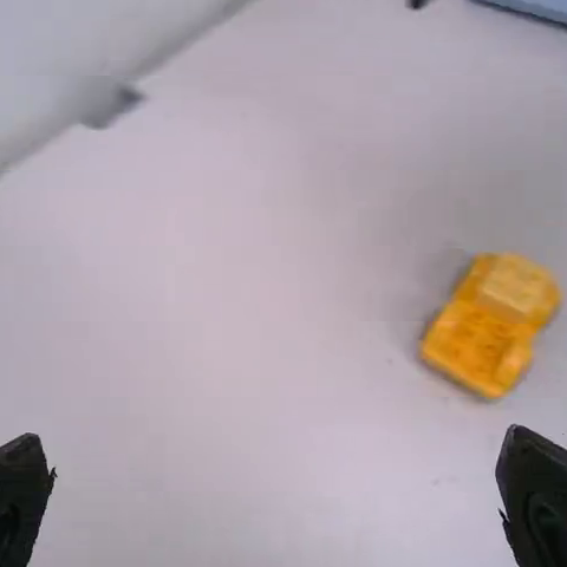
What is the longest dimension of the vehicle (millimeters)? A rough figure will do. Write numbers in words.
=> ninety-one millimetres
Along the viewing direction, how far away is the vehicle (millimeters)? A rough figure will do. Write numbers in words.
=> two hundred eighty-seven millimetres
